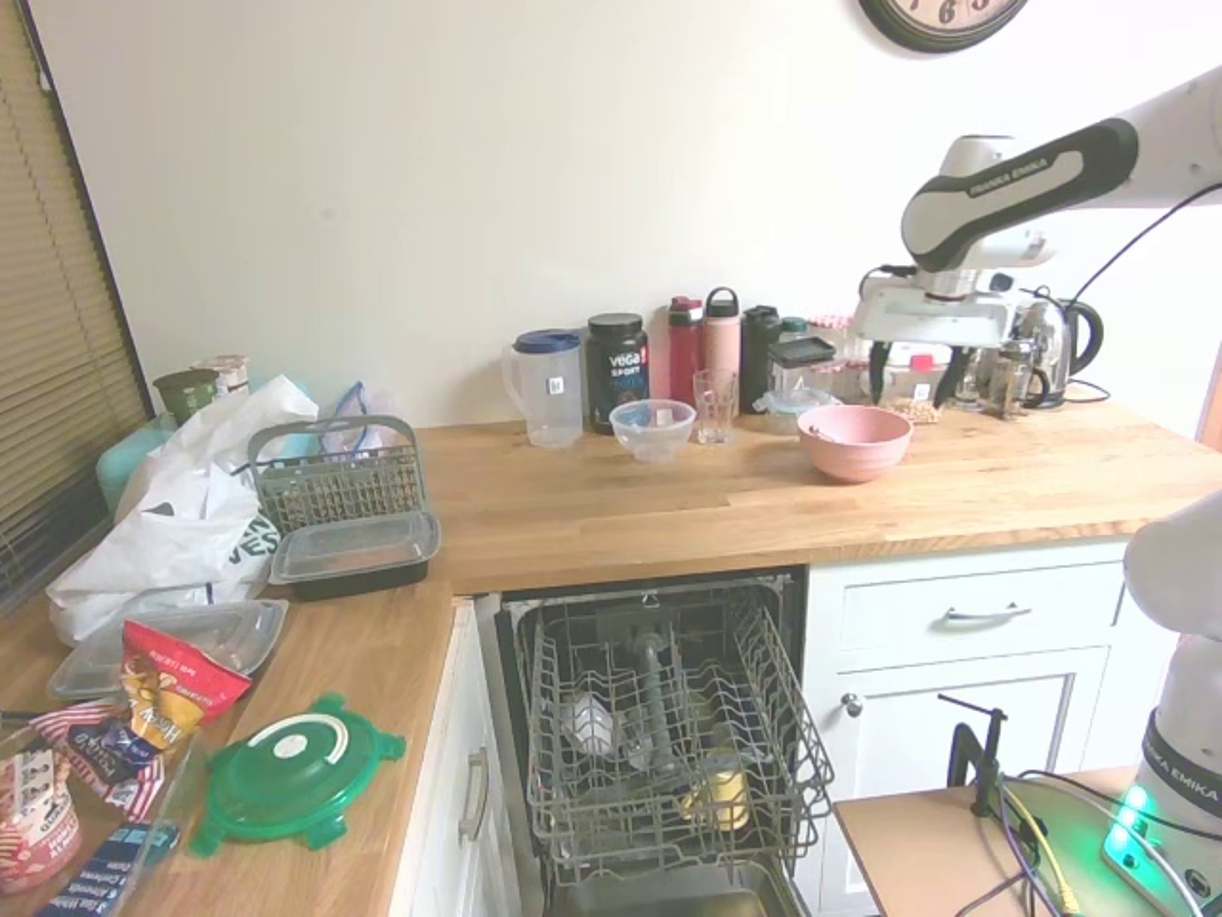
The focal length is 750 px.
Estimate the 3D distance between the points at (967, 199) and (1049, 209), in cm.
8.8
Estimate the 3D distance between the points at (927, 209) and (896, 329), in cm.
21.1
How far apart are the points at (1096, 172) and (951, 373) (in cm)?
40.3
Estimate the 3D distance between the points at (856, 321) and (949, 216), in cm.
22.3
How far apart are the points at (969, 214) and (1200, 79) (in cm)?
19.8
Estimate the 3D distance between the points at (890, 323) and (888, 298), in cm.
3.5
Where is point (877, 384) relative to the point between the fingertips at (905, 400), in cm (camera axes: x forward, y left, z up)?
-2.5, 4.9, 1.9
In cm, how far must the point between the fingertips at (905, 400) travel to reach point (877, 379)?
6.4
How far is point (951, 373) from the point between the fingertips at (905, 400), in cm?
6.8
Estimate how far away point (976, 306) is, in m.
0.96
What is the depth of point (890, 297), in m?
0.95
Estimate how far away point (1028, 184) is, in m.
0.69
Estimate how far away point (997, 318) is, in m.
0.97
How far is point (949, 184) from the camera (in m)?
0.78
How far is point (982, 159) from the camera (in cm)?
84.5
